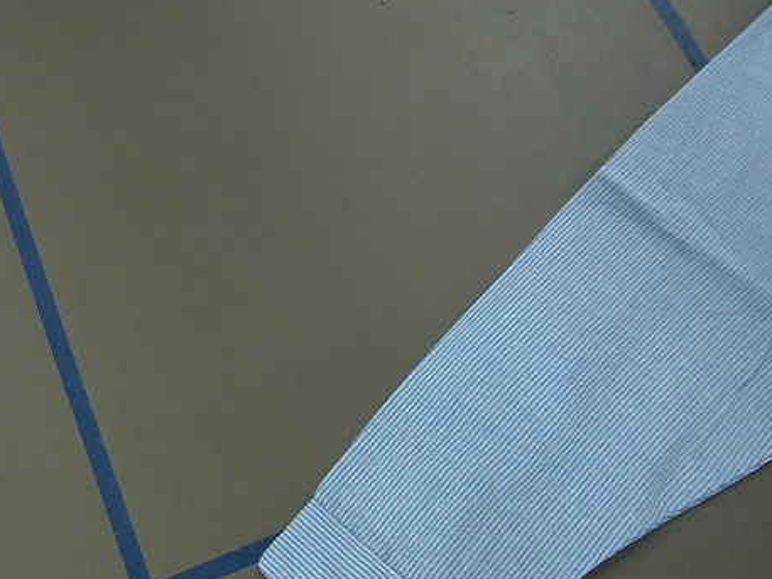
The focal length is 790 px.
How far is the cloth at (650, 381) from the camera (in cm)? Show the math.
Physical span ≈ 15.8 cm
Endpoints: (523, 254), (744, 475)
Apparent span = √((744 - 523)² + (475 - 254)²) = 313 px
Depth = focal length · physical span / apparent span = 790 · 15.8 / 313 = 39.9 cm
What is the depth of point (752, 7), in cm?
46.6
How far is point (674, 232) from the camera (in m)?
0.429
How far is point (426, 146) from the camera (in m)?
0.448
